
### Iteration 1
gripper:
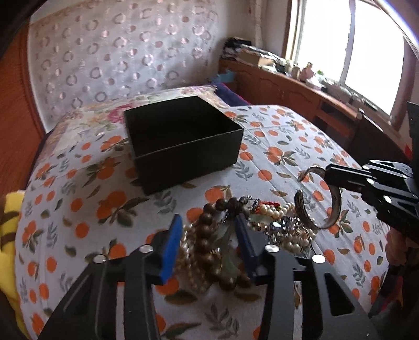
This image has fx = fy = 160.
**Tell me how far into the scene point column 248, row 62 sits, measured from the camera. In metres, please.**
Roughly 1.436 m

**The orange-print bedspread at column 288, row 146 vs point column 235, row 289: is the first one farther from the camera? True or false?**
True


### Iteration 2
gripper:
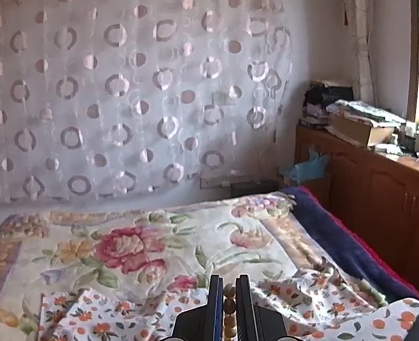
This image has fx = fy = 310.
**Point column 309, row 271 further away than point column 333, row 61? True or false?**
False


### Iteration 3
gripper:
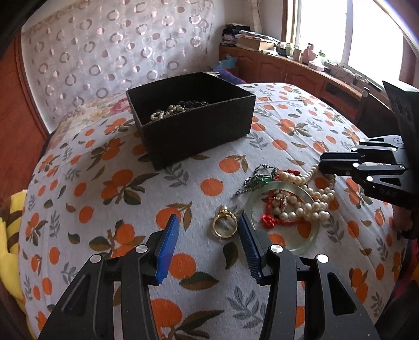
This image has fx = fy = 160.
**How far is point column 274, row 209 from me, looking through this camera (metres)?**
Roughly 0.131 m

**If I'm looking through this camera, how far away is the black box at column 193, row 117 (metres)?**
Roughly 0.140 m


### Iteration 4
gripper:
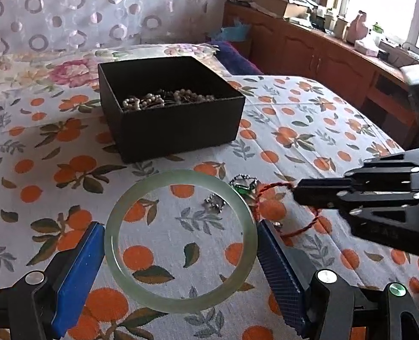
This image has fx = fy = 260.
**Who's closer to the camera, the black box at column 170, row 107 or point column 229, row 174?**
The black box at column 170, row 107

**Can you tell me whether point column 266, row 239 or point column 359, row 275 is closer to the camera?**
Point column 266, row 239

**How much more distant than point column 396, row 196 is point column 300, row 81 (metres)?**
Roughly 0.347 m


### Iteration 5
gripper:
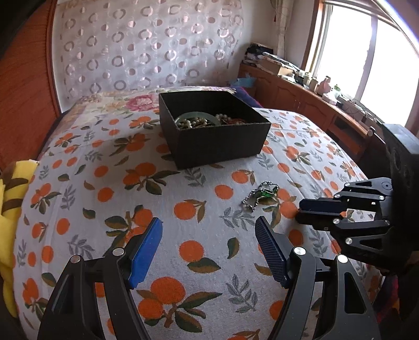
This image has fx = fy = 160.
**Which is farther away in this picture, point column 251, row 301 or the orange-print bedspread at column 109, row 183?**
The orange-print bedspread at column 109, row 183

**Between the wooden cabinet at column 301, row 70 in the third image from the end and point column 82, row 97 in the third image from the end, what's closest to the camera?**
The wooden cabinet at column 301, row 70 in the third image from the end

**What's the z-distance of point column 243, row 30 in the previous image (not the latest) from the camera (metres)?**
Roughly 1.811 m

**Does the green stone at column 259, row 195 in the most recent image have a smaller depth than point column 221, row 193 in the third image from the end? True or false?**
False

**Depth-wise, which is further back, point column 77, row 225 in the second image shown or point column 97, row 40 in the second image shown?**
Point column 97, row 40 in the second image shown

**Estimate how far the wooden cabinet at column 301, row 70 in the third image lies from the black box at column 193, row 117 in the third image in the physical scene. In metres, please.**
Roughly 1.415 m

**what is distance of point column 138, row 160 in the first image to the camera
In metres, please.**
Roughly 0.134 m

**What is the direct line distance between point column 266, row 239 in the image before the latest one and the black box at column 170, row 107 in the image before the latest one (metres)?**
Roughly 0.152 m

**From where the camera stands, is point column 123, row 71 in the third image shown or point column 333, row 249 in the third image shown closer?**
Point column 333, row 249 in the third image shown

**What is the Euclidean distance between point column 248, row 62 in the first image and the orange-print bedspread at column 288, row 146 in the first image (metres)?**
Roughly 1.731 m

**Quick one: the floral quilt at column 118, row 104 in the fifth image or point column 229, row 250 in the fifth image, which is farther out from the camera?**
The floral quilt at column 118, row 104 in the fifth image

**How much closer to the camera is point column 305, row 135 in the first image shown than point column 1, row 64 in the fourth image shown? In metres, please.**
0.602 m

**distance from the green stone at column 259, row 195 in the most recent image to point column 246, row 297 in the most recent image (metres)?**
Roughly 0.113 m

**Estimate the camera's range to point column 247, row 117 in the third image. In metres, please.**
Roughly 0.175 m

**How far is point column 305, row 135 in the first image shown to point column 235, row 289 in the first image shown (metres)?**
Roughly 0.337 m

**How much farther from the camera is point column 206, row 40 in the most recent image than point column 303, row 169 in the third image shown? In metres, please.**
1.270 m

